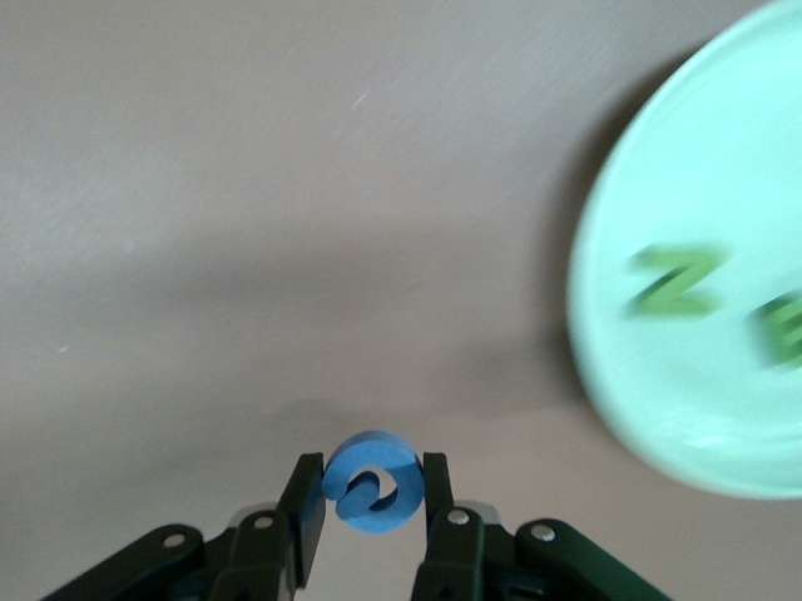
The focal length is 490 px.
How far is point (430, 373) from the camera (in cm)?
22.2
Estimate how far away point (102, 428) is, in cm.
22.9
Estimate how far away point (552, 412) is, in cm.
22.6
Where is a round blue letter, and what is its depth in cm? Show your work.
Pixel: (366, 457)
Edges: (339, 446), (410, 517)
Size in the image = √((410 - 339)² + (517 - 446)²) = 100 px
Real size ≈ 3.1 cm
Depth = focal length × real size / size in the image = 490 × 3.1 / 100 = 15.2 cm
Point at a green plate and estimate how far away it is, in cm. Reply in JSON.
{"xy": [677, 401], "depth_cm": 21.9}
